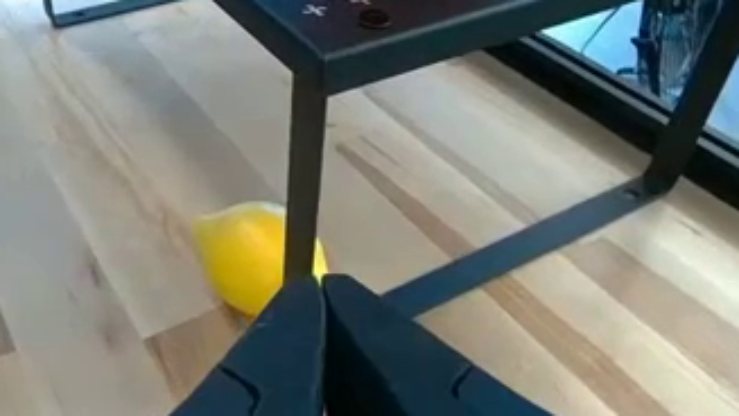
[request] How far is point <649, 392> from where the picture was taken (centimetres)?
[reply] The estimated depth of point <649, 392> from the camera is 29.1 cm.
[request] camera distance: the lemon at <247, 252> less than point <355, 396>?
[reply] no
[request] Point <572, 380> and the lemon at <247, 252>: distance (centimetres)?
[reply] Taking depth into account, point <572, 380> and the lemon at <247, 252> are 13.0 cm apart.
[request] I want to know how far point <211, 319> is from the camera. (Unit: centimetres)
[reply] Seen from the camera, point <211, 319> lies at a depth of 28.9 cm.
[request] How far is point <572, 380> from me, looking through this camera (centimetres)?
[reply] From the viewpoint of this photo, point <572, 380> is 28.9 cm away.
